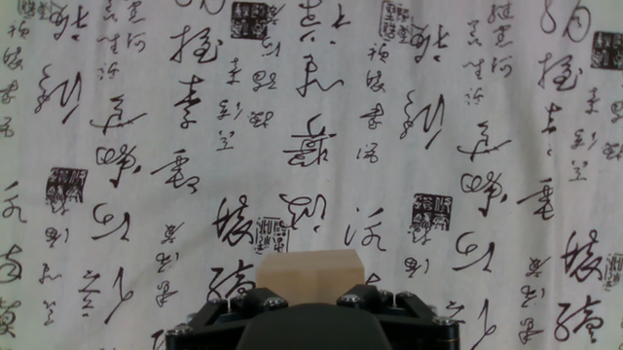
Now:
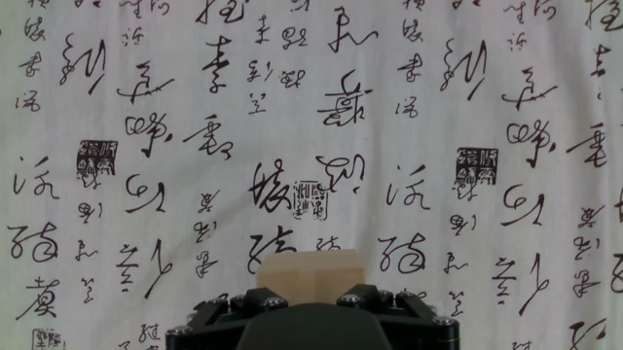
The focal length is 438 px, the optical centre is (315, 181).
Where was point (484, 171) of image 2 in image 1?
[438, 217]
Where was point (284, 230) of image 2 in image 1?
[245, 264]
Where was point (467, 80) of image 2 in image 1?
[425, 130]
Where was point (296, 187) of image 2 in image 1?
[259, 222]
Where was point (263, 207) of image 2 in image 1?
[226, 241]
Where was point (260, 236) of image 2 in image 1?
[221, 269]
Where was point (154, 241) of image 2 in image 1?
[116, 269]
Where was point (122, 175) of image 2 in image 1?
[89, 203]
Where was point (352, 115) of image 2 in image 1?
[316, 156]
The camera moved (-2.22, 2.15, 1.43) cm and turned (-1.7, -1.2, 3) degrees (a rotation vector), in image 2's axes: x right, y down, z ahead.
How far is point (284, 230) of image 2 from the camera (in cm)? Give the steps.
In image 1: (245, 264)
Lens distortion: small
Corrected for the turn = (245, 264) rotated by (1.7, 1.2, -3) degrees = (259, 254)
Shift in x = 259 - 284 = -25 px
Pixels from centre = 259 - 315 = -56 px
Depth = (focal length × move right - pixels from centre × move ahead) / shift = (438 × (-2.22) - (-56) × 1.43) / (-25) = (-972.36 - (-80.08)) / (-25) = -892.28 / (-25) = 35.7 cm
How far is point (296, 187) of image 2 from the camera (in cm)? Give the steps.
In image 1: (259, 222)
Lens distortion: small
Corrected for the turn = (259, 222) rotated by (1.7, 1.2, -3) degrees = (270, 211)
Shift in x = 270 - 296 = -26 px
Pixels from centre = 270 - 315 = -45 px
Depth = (focal length × move right - pixels from centre × move ahead) / shift = (438 × (-2.22) - (-45) × 1.43) / (-26) = (-972.36 - (-64.35)) / (-26) = -908.01 / (-26) = 34.9 cm
